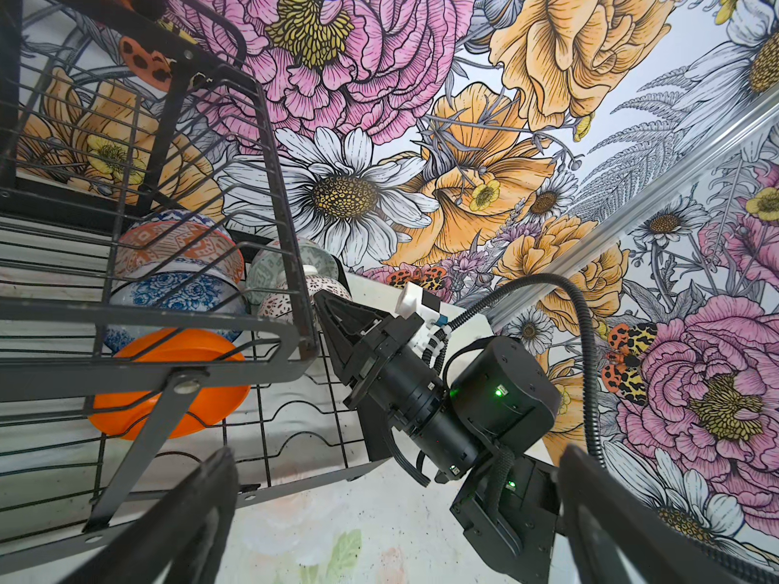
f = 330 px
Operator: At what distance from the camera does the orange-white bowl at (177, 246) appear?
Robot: The camera is 30.3 centimetres from the orange-white bowl at (177, 246).
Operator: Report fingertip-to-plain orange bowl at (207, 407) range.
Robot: The plain orange bowl at (207, 407) is 28.9 centimetres away.
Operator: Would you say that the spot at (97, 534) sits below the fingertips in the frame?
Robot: Yes.
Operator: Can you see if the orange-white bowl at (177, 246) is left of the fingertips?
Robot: yes
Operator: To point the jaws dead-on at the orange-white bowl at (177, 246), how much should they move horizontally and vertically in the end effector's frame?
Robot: To center the orange-white bowl at (177, 246) on the tool axis, the gripper moves 20.6 centimetres to the left and 2.1 centimetres down.
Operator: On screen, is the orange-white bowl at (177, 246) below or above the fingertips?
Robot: In the image, the orange-white bowl at (177, 246) is above the fingertips.
